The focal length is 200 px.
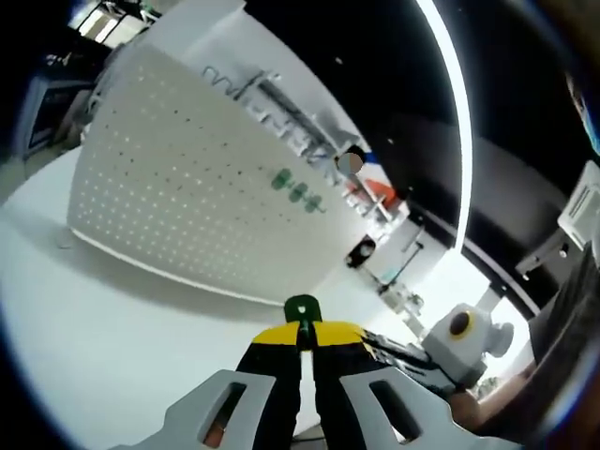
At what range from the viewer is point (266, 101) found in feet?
7.33

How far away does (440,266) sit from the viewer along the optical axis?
171.09 inches

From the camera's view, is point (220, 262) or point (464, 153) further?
point (464, 153)

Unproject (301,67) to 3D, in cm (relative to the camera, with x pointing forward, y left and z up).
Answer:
(218.8, 1.6, 235.0)

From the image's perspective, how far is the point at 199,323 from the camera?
13.06 inches

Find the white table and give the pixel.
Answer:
(112, 347)

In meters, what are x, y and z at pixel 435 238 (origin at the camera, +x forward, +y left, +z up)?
(4.706, -3.739, -0.267)

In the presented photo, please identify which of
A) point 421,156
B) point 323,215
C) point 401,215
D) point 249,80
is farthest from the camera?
point 401,215

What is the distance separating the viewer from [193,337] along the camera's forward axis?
292 mm

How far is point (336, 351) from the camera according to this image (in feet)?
0.23

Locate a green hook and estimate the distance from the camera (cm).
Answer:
(301, 307), 12.1 cm

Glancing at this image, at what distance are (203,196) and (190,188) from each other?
2.9cm

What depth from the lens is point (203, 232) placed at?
1.177 feet

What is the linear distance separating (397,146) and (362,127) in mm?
709

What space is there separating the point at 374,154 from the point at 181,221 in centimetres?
406.6

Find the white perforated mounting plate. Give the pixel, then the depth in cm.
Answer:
(178,211), 31.0 cm

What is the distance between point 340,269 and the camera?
1667 millimetres

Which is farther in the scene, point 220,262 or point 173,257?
point 220,262

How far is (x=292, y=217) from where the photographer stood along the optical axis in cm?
43.9

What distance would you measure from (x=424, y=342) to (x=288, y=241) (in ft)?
1.21
